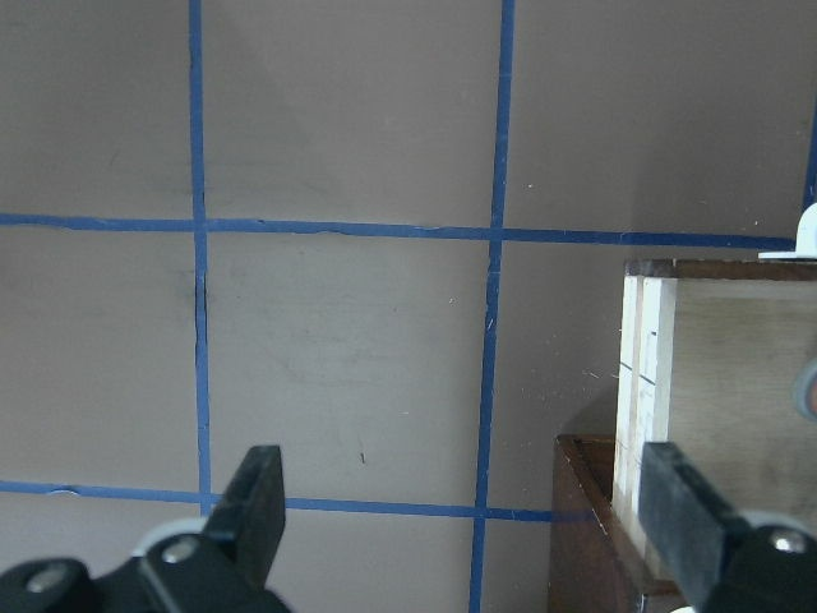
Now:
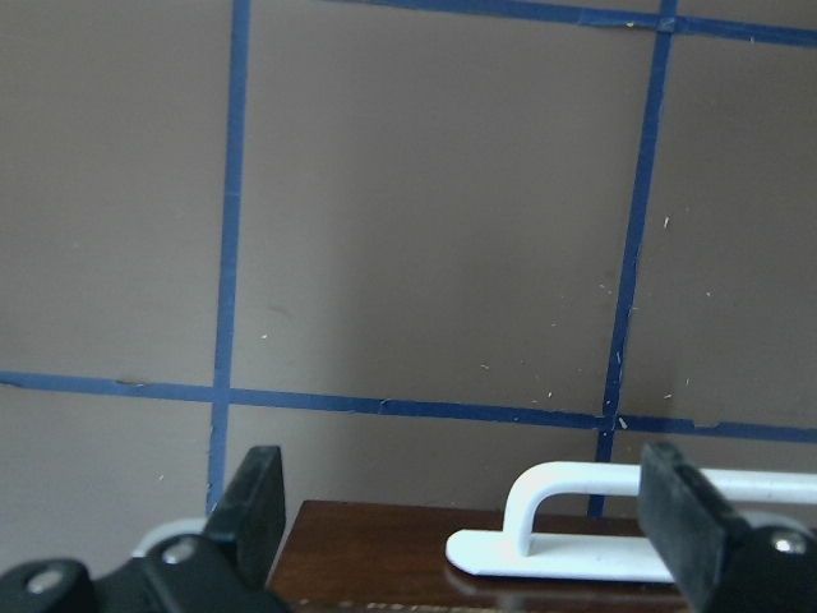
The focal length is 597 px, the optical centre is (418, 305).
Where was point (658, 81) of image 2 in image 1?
out of view
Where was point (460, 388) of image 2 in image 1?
[683, 221]
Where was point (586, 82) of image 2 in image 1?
out of view
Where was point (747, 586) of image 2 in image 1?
on the gripper
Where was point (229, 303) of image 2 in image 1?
[502, 161]
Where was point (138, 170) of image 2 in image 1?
[435, 60]
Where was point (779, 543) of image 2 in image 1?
on the gripper
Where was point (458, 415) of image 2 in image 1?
[682, 243]
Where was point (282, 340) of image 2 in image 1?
[543, 188]
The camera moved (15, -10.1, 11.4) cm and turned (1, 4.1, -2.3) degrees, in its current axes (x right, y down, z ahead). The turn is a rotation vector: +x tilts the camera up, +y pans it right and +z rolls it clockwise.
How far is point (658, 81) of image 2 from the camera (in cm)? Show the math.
Same point in image 1: out of view, so can't triangulate
Depth ≈ 34.8 cm
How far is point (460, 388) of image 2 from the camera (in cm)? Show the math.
Same point in image 1: (683, 221)
Lens distortion: small
With the camera's turn undone = (683, 221) rotated by (-1, -4.1, 2.3) degrees = (636, 243)
Parallax in x = 636 − 460 = 176 px
Pixels from centre = 636 − 418 = 218 px
Depth = (focal length × move right − pixels from centre × move ahead) / parallax = (597 × 15 − 218 × 11.4) / 176 = (8955 − 2485.2) / 176 = 6469.8 / 176 = 36.8 cm
